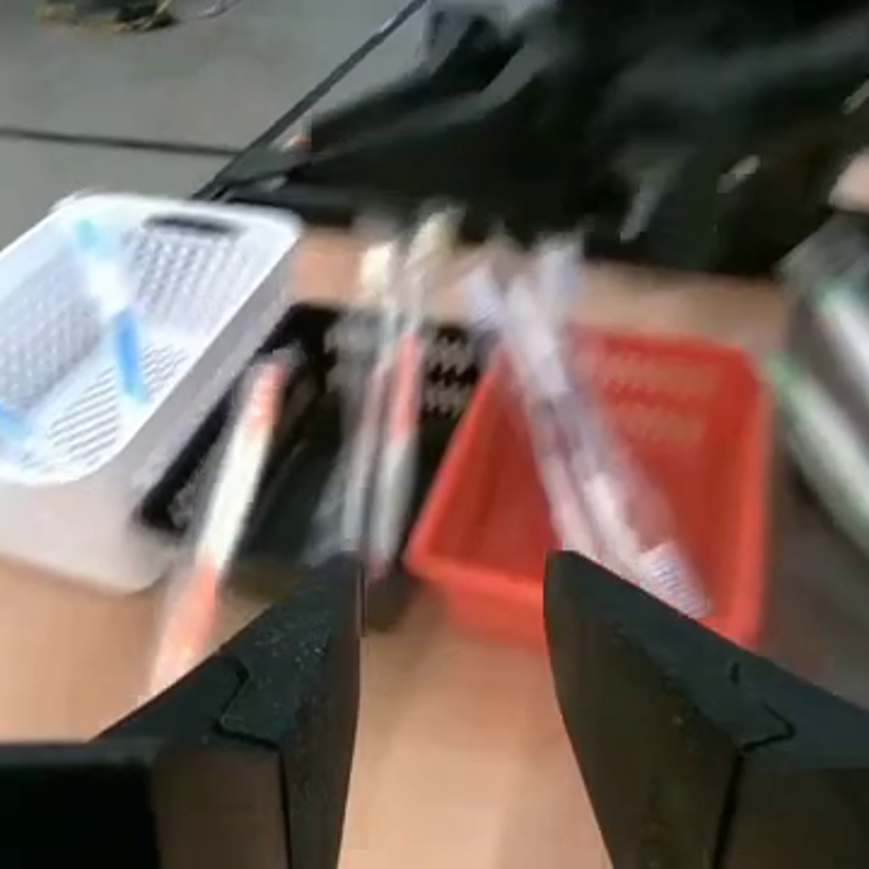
Q1. Which way is the toothbrush near [109, 288], left or right of the gripper jaws?
A1. left

Q2. Please find the distance between the white basket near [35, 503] and the gripper's fingertips. Use centimetres. A rough figure will do.
A2. 23

Q3. How far in front of the tool tip does the orange bin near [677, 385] sit along the approach axis, ignoring sideways offset (centimetres)? A rough figure will do.
A3. 24

Q4. Give the lateral move that would center the gripper on the orange bin. Use centimetres. A rough figure will do. Count left as positive.
A4. -12

Q5. How far ahead, along the approach direction, is the toothbrush near [109, 288] from the gripper fingers (centimetres)? A rough figure will do.
A5. 32

